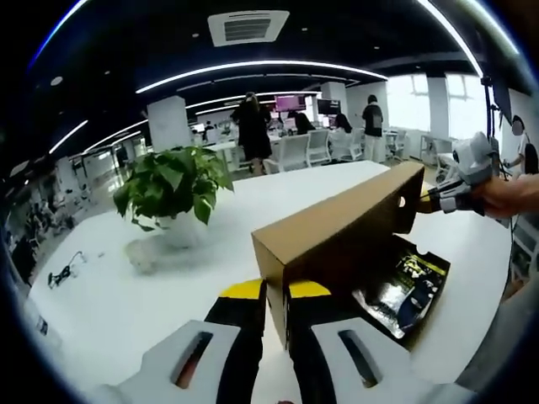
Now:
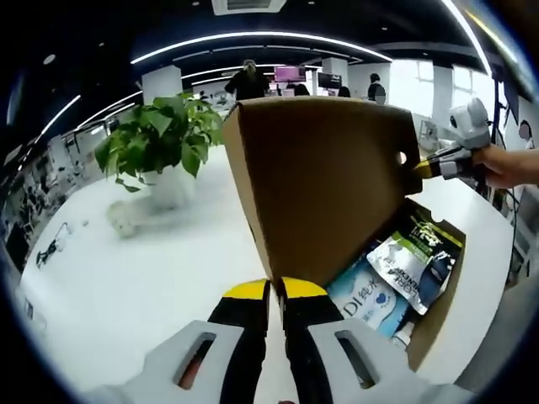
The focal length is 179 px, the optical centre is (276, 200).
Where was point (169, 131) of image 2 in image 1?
[181, 184]
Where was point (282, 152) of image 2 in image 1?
moved
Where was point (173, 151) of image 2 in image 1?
[185, 200]
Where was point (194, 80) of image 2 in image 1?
[198, 110]
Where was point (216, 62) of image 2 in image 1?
[219, 92]
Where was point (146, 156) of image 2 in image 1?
[161, 205]
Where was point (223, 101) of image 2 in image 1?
[227, 131]
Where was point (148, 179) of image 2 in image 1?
[163, 223]
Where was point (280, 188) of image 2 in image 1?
moved
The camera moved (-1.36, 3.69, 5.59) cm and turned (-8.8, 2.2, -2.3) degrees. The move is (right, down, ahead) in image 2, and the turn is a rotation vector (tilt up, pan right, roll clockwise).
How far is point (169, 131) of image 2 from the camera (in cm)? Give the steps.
In image 1: (181, 184)
Lens distortion: too large to triangulate
Depth by eye ≈ 30.4 cm
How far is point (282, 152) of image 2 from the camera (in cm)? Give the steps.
In image 1: it moved, so can't triangulate
Depth by eye ≈ 10.3 cm
